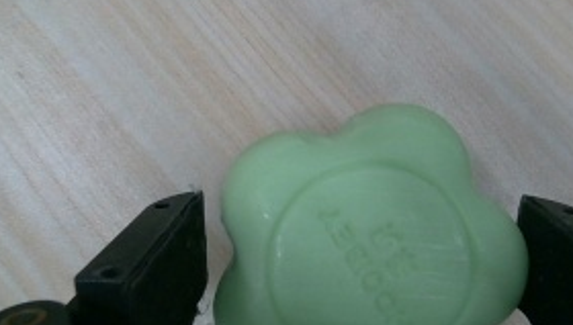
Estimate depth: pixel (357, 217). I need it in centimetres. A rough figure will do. Pixel (357, 217) sits about 8 cm away.
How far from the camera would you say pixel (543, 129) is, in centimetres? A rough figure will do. I'd say 12 cm.
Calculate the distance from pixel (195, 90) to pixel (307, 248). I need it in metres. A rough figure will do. Approximately 0.06 m.
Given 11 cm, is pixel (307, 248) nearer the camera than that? Yep
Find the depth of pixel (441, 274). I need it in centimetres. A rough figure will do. It's roughly 8 cm from the lens.
